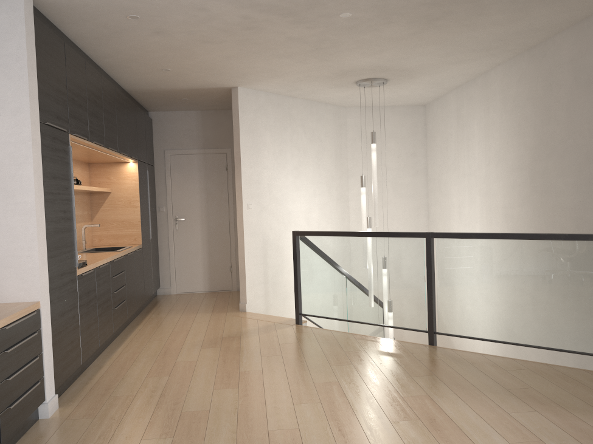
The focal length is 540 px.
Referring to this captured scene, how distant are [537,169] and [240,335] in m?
3.29

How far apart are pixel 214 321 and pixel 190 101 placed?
299 centimetres

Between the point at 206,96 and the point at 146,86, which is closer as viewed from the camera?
the point at 146,86

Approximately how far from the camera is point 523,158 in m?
5.40

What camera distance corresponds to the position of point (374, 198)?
6.30m

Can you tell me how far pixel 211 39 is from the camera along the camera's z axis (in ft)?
14.8

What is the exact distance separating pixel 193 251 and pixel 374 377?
4.60 m

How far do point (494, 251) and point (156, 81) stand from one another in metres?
3.95

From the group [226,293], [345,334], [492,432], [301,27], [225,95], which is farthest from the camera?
[226,293]

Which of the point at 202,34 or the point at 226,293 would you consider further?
the point at 226,293

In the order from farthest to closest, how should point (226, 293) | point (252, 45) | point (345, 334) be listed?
point (226, 293)
point (345, 334)
point (252, 45)

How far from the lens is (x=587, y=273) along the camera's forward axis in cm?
397

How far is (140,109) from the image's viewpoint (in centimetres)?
697

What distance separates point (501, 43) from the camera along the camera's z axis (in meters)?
4.98

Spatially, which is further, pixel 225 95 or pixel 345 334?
pixel 225 95

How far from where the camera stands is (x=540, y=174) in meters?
5.11

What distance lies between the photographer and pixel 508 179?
18.8 ft

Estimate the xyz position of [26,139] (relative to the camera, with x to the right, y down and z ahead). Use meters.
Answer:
(-1.68, -0.51, 3.34)

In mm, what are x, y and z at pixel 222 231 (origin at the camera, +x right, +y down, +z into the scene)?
(-1097, 136, 8026)

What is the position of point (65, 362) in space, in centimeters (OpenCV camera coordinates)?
(-163, 99, 380)

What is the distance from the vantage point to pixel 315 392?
3.70m

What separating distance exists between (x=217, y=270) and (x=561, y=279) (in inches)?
200

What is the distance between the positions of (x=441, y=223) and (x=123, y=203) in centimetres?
437
